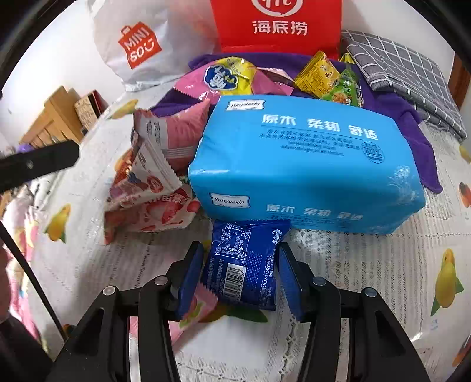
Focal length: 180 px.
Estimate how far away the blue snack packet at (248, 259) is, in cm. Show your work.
Real size ≈ 4.1 cm
Opposite edges: (209, 252), (273, 264)
Apparent size = sqrt((273 - 209)^2 + (264 - 252)^2) = 65 px
Depth = focal length * real size / apparent size = 180 * 4.1 / 65 = 11.4 cm
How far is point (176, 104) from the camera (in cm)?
17.7
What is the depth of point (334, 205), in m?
0.095
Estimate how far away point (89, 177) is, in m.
0.197
